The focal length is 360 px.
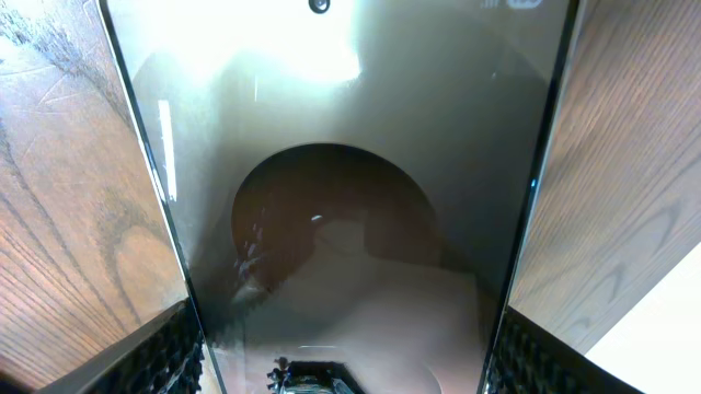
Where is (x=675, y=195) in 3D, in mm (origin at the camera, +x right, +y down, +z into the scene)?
(310, -2, 340)

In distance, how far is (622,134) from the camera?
0.262 m

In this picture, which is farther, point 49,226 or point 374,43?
point 49,226

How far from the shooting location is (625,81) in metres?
0.228

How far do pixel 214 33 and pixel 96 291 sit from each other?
20.7cm

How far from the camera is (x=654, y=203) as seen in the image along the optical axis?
340 mm

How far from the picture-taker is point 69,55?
0.149 meters

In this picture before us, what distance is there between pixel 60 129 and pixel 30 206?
58 mm

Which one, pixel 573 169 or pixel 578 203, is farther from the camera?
pixel 578 203

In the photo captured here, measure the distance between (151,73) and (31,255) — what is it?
0.151 metres

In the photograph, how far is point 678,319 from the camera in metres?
0.480

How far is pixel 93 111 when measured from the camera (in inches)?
6.57

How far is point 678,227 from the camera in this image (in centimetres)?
38.7

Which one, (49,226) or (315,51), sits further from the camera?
(49,226)

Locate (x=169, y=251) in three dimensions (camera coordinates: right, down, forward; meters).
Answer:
(-0.125, 0.036, 0.240)

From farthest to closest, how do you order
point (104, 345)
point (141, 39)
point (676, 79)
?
point (104, 345), point (676, 79), point (141, 39)

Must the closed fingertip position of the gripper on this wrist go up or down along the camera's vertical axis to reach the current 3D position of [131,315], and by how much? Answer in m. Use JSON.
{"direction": "down", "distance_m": 0.059}

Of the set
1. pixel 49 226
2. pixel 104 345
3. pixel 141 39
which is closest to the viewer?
pixel 141 39

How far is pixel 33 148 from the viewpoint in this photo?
173 millimetres

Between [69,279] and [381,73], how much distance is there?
0.243 metres

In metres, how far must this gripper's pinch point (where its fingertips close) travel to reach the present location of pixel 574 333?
0.606

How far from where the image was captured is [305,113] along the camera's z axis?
182 millimetres

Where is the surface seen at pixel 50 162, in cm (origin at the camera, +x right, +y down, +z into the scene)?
(-15.4, -1.8, 17.9)

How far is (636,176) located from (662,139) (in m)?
0.039

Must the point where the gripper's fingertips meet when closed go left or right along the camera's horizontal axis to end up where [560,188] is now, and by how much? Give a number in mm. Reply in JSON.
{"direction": "right", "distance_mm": 170}

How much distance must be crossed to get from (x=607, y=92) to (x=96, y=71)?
290 millimetres

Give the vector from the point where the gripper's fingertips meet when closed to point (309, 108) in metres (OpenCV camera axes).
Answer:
(-0.021, -0.079, 0.086)
